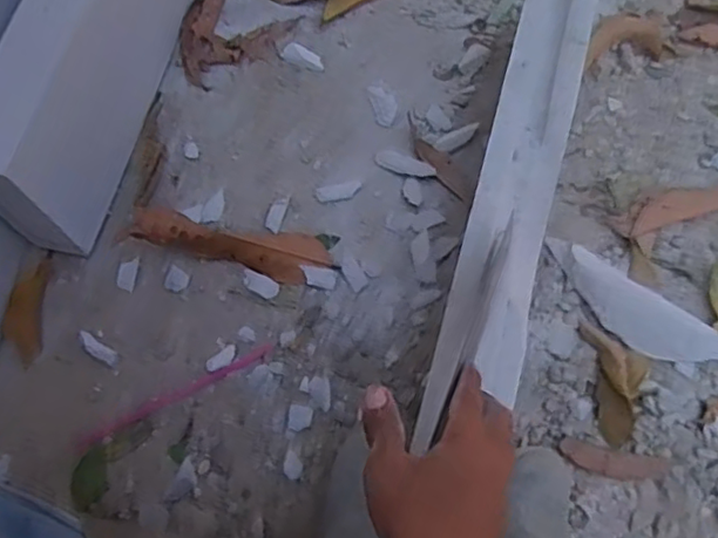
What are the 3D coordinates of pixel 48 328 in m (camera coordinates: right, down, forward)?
(-0.365, 0.070, 0.818)

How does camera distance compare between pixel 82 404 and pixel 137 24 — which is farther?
pixel 137 24

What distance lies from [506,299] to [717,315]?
32.3 cm

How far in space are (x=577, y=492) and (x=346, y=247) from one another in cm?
37.1

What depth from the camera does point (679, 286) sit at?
0.819m

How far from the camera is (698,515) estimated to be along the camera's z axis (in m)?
0.723

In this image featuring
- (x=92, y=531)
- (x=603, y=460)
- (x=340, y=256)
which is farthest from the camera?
(x=340, y=256)

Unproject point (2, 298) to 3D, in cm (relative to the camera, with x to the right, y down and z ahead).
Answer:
(-41.4, 3.4, 80.8)

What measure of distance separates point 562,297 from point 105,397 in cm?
53.5

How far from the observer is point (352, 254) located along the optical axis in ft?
2.712

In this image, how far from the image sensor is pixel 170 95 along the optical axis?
0.934m

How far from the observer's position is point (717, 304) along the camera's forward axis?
2.580 feet

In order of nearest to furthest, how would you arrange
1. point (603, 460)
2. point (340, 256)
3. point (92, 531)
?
1. point (92, 531)
2. point (603, 460)
3. point (340, 256)

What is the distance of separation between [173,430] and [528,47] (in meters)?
0.560

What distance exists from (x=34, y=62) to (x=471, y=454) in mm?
595

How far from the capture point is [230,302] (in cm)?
81.5

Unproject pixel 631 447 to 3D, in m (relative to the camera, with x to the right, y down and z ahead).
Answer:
(0.292, 0.191, 0.749)

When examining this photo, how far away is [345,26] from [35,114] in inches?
17.57

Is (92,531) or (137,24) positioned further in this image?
(137,24)

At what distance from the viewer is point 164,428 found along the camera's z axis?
2.519 feet

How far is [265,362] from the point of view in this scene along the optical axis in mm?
777

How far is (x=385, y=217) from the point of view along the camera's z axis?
849 mm
